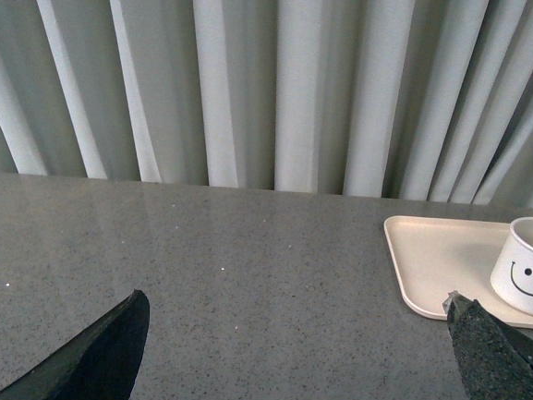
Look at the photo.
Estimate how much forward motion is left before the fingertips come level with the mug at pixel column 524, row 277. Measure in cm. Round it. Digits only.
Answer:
25
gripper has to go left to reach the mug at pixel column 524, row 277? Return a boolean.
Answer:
False
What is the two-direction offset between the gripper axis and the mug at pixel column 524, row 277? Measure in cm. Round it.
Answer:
29 to the right, then 19 down
